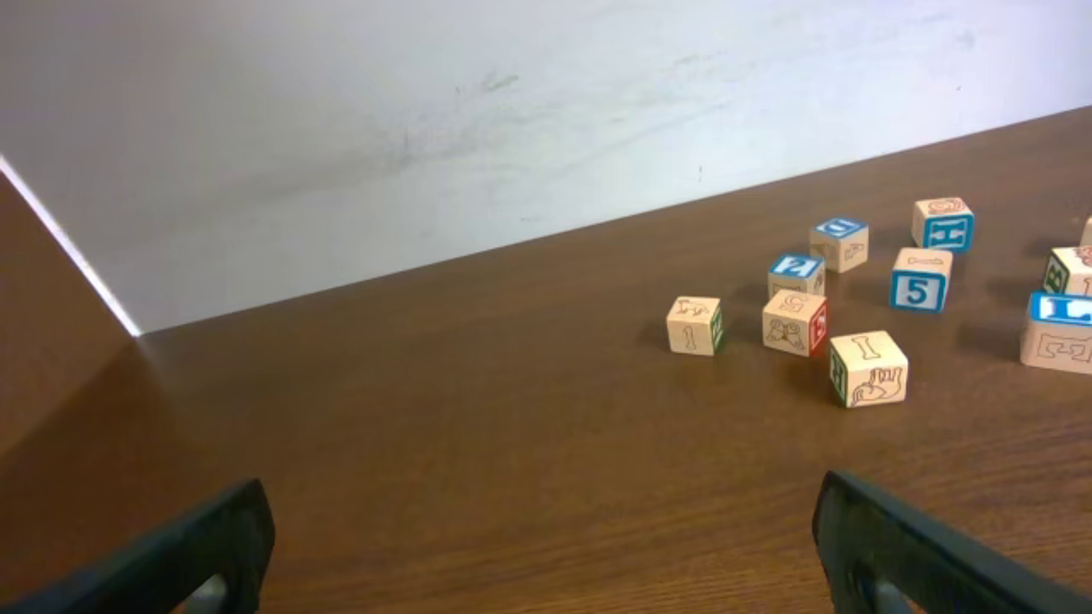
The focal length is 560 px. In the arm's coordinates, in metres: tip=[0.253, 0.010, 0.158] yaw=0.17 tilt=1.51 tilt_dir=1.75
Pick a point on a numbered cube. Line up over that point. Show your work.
Numbered cube: at (871, 365)
Spot straight below the gripper: below the picture
Offset right in the picture ≈ 0.148 m
Offset up in the picture ≈ 0.177 m
Picture right, in the arm's axes = (cos(yaw), sin(yaw)) = (cos(0.17), sin(0.17)) = (0.986, 0.169)
Picture up, in the arm's axes = (-sin(yaw), cos(yaw)) = (-0.169, 0.986)
Move = offset right × picture right + offset up × picture up = 0.148 × (0.986, 0.169) + 0.177 × (-0.169, 0.986) = (0.116, 0.200) m
Target = tip + move = (0.253, 0.010) + (0.116, 0.200) = (0.369, 0.210) m
Distance to move = √(0.116² + 0.200²) = 0.231 m
Lined up before the move (within 0.02 m)? 0.231 ≥ 0.02, so no
